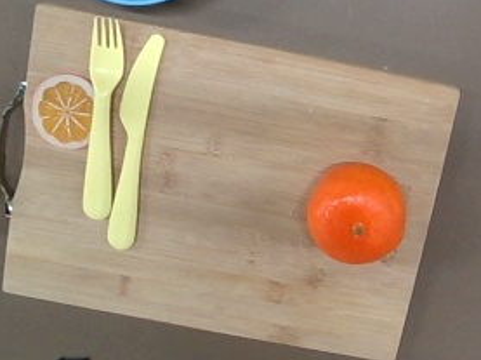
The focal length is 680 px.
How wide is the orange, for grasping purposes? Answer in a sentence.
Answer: It's about 7.4 cm across.
